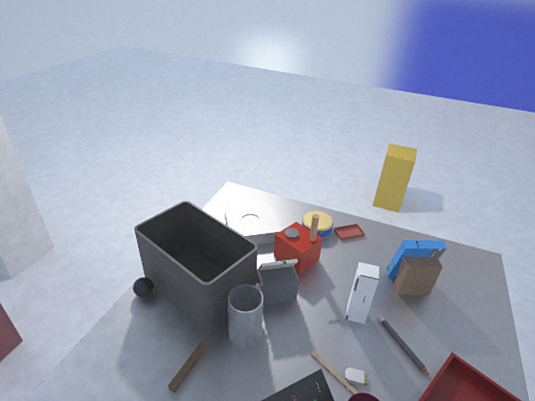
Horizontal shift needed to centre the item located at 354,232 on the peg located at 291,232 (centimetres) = 20
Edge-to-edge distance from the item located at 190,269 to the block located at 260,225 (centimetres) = 7
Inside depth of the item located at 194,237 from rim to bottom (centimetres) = 15
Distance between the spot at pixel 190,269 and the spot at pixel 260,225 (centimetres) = 22
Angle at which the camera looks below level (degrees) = 36
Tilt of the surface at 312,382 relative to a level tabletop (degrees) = 34
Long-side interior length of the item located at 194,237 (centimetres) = 22
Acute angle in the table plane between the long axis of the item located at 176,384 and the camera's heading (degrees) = 26
